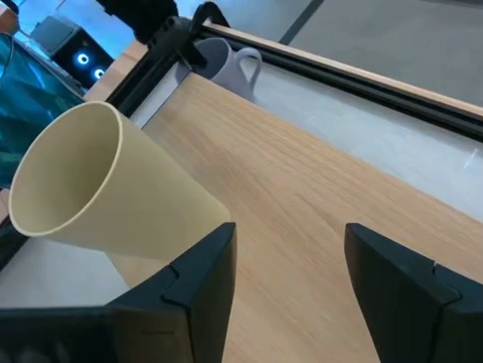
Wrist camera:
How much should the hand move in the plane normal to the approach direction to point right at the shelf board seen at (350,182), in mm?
It's 50 millimeters right and 30 millimeters down.

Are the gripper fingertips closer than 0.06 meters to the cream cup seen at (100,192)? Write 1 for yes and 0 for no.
0

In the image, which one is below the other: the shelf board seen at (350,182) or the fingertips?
The fingertips appear below the shelf board seen at (350,182) in the image.

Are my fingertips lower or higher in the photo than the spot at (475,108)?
The fingertips are lower in the photo.

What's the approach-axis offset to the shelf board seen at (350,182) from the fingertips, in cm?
Still 13.1 centimeters.

